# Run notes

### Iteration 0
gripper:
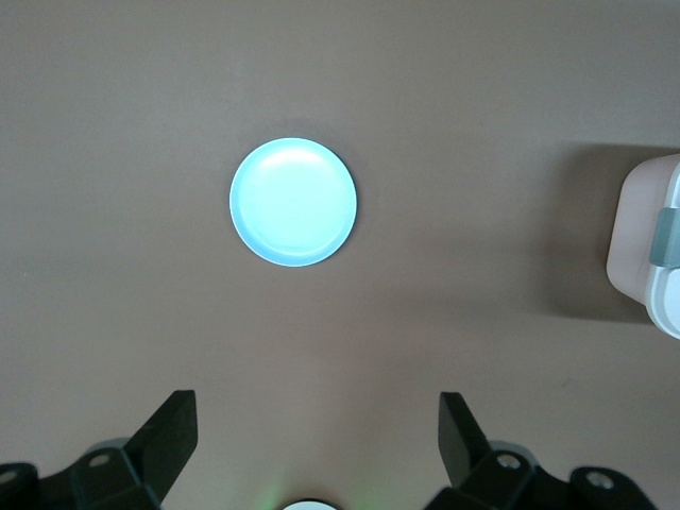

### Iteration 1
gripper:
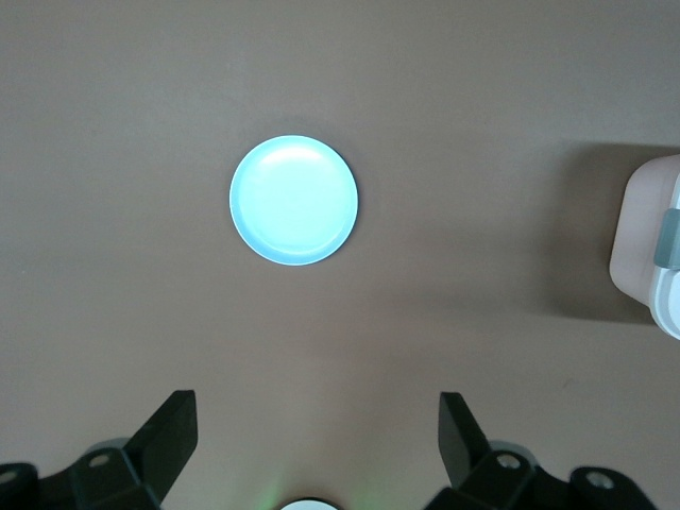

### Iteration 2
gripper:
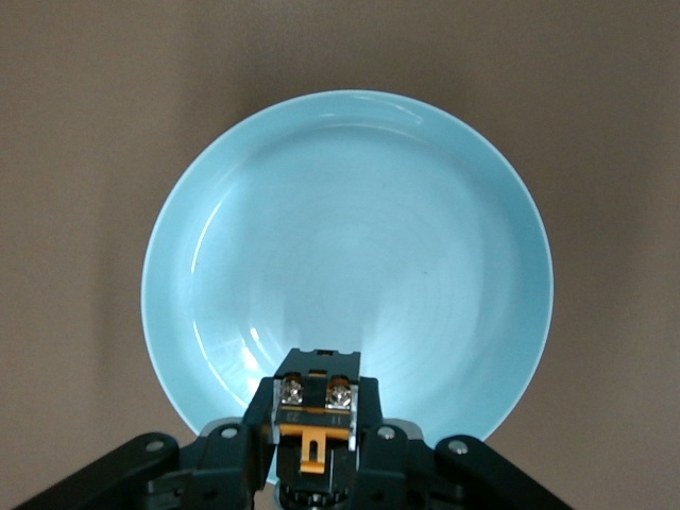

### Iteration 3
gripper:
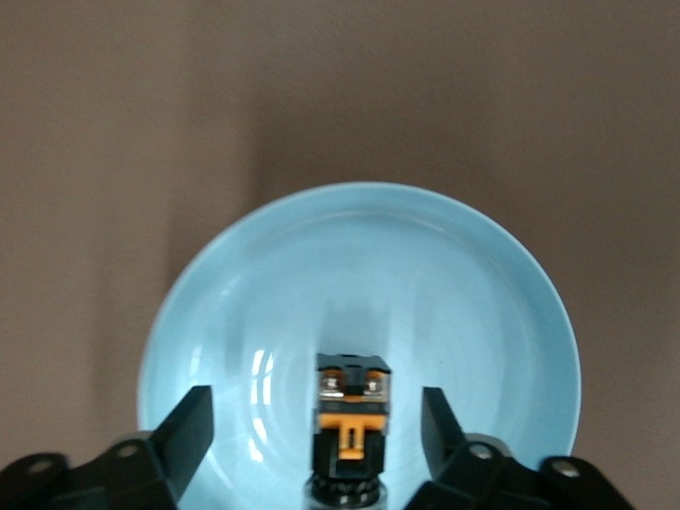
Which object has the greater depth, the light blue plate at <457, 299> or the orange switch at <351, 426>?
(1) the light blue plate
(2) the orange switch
1
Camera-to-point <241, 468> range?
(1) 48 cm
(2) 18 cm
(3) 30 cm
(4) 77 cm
2
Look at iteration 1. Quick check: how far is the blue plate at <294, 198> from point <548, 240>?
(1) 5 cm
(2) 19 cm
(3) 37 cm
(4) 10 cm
3
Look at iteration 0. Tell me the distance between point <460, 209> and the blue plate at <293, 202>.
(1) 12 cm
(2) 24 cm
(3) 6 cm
2
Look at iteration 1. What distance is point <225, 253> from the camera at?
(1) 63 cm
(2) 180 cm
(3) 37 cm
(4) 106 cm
1
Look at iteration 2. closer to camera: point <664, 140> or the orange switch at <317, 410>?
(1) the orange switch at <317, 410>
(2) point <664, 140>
1
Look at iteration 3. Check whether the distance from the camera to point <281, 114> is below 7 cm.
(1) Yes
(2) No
2
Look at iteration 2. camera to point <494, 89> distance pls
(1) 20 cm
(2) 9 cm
1
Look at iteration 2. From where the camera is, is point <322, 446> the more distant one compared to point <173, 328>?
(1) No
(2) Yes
1
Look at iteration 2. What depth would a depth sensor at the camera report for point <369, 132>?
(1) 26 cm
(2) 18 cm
2
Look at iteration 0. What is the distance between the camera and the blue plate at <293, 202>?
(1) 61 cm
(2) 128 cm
1
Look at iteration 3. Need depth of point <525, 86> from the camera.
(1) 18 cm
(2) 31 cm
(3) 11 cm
1
